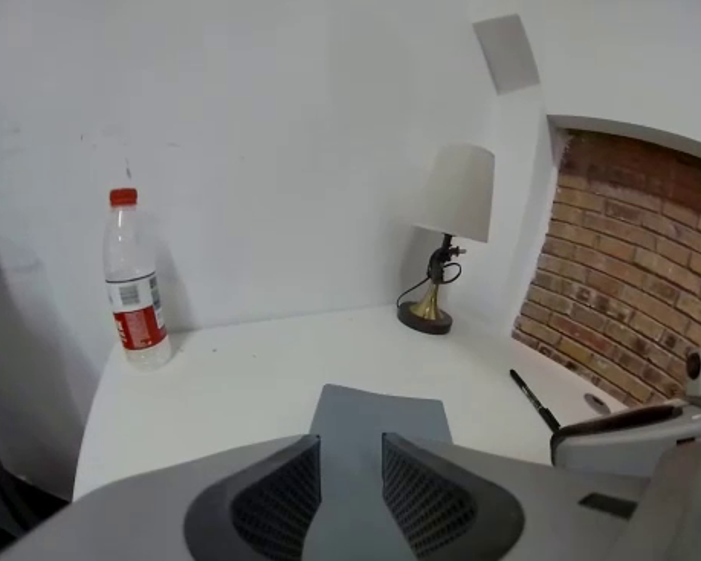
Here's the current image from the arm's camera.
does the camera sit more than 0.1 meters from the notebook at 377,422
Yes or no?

yes

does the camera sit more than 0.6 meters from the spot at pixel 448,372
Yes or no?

no

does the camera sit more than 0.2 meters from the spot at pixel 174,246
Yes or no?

yes

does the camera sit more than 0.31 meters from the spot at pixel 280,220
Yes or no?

yes

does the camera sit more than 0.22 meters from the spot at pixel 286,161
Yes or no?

yes

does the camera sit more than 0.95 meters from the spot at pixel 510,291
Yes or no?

no

